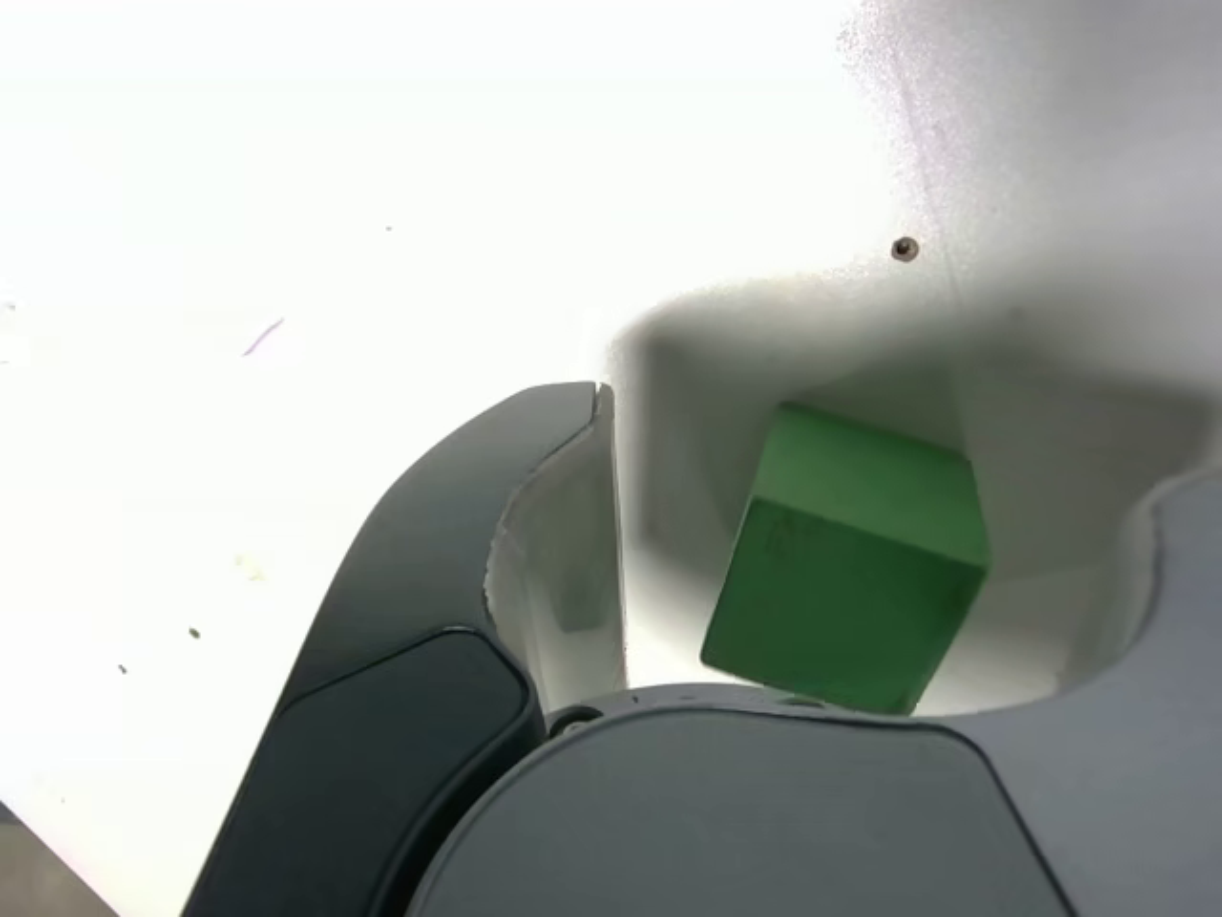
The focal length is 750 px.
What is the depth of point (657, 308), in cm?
15.6
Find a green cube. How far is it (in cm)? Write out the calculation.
Location: (850, 562)
Endpoints: (740, 531), (970, 602)
Size in pixels = √((970 − 740)² + (602 − 531)²) = 241 px
Physical size ≈ 3.9 cm
Depth = focal length × physical size / size in pixels = 750 × 3.9 / 241 = 12.1 cm
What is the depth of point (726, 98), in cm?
13.4
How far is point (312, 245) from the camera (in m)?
0.176
